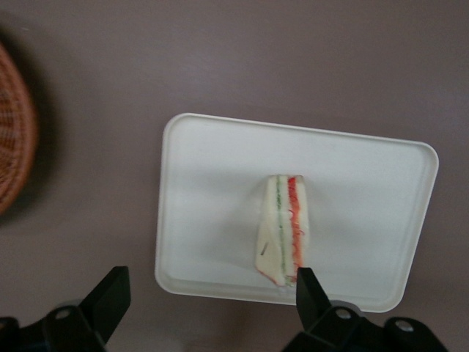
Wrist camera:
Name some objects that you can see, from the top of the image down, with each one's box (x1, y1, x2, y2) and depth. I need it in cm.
- brown wicker basket: [0, 43, 37, 213]; 32.2 cm
- white rectangular tray: [155, 114, 438, 312]; 40.5 cm

